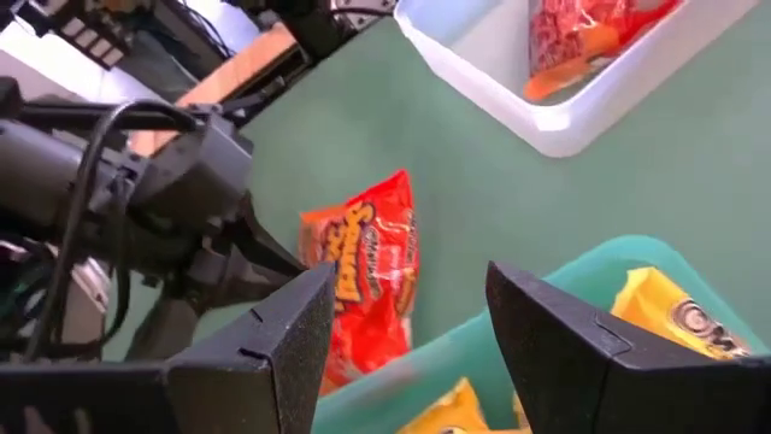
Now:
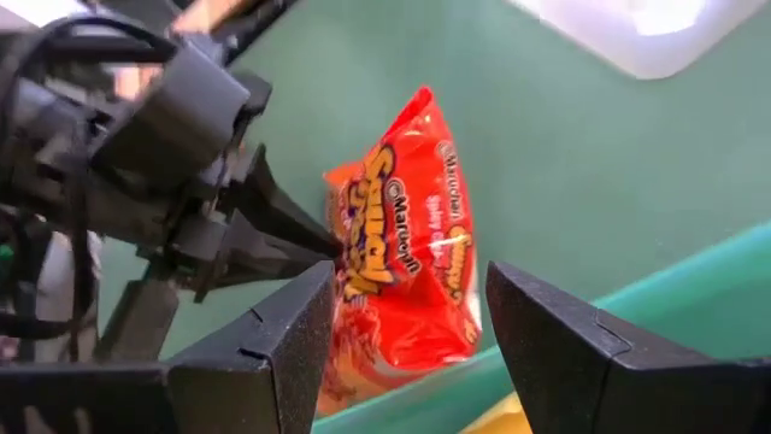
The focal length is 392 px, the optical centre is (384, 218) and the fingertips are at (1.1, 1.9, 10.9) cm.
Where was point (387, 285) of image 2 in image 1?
[355, 303]
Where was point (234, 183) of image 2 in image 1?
[227, 223]
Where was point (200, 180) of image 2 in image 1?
[210, 222]
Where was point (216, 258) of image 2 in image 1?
[218, 283]
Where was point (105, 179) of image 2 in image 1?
[134, 222]
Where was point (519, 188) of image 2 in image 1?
[458, 237]
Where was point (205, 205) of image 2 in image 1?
[205, 240]
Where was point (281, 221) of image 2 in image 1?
[265, 252]
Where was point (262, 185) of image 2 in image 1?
[249, 223]
